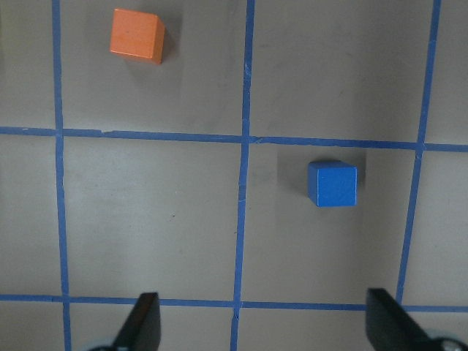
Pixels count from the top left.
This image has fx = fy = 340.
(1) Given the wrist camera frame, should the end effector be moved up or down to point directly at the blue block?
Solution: up
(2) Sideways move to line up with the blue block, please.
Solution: 10.4 cm right
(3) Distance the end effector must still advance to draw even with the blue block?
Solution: roughly 25.6 cm
